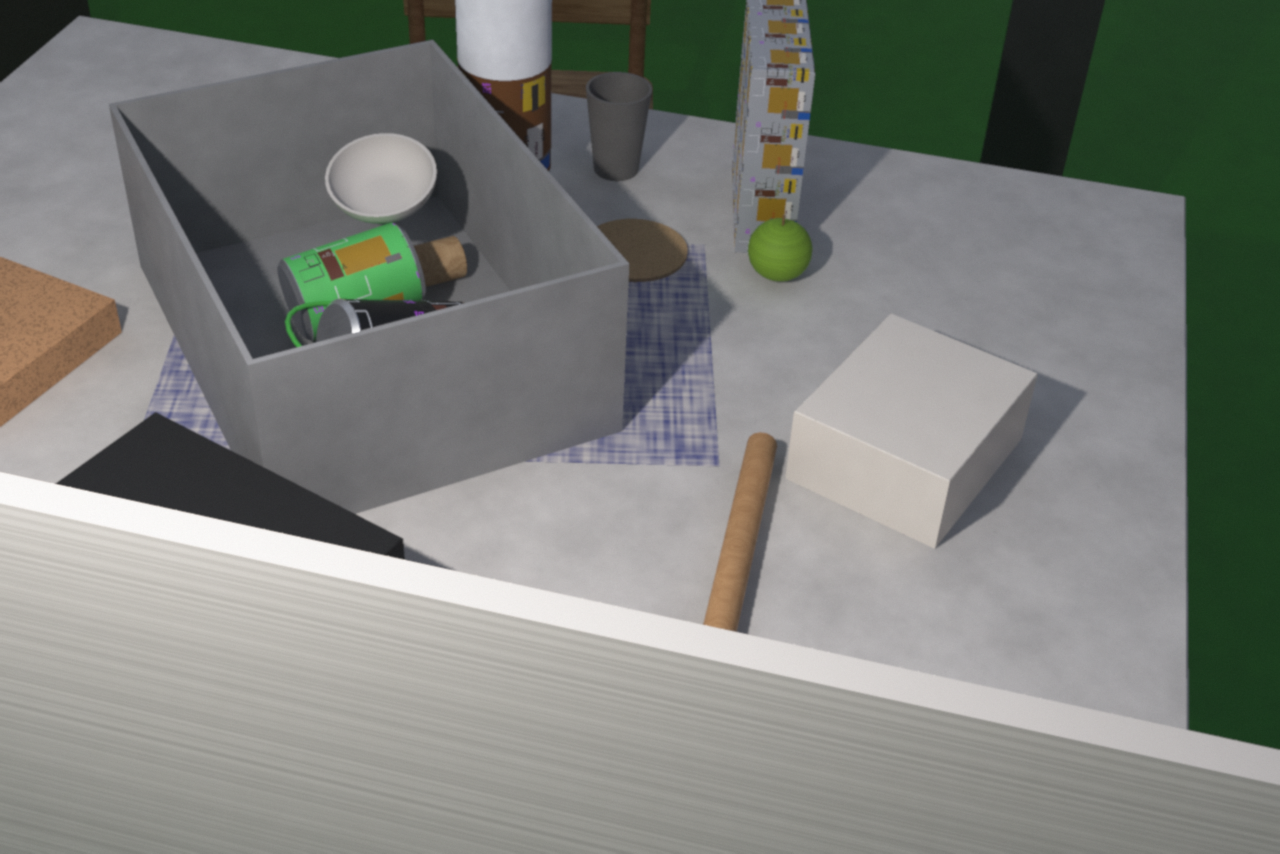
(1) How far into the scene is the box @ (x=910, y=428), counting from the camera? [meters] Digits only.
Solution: 1.3
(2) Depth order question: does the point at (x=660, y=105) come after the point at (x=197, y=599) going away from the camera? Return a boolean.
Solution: true
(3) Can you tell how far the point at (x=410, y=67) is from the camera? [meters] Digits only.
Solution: 1.5
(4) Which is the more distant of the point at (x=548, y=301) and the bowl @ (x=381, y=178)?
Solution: bowl @ (x=381, y=178)
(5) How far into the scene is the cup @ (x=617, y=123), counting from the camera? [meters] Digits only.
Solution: 1.6
